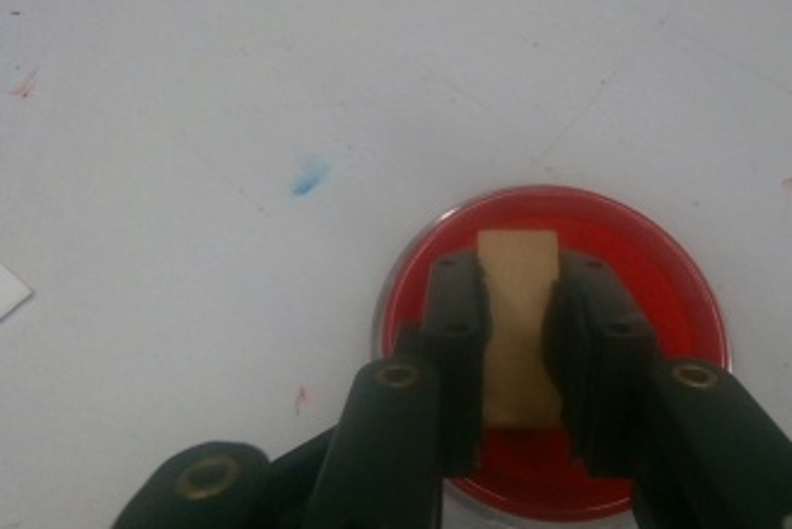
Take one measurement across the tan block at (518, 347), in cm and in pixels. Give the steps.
Real span ≈ 3.7 cm
Endpoints: (517, 230), (520, 428)
Span in the image = √((520 - 517)² + (428 - 230)²) = 198 px
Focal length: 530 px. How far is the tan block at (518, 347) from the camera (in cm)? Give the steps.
Depth = focal length × real span / span in the image = 530 × 3.7 / 198 = 9.9 cm
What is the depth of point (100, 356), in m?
0.127
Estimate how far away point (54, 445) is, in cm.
11.8
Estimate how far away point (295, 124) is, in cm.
15.5
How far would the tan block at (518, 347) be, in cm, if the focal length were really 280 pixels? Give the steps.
Depth = focal length × real span / span in the image = 280 × 3.7 / 198 = 5.2 cm
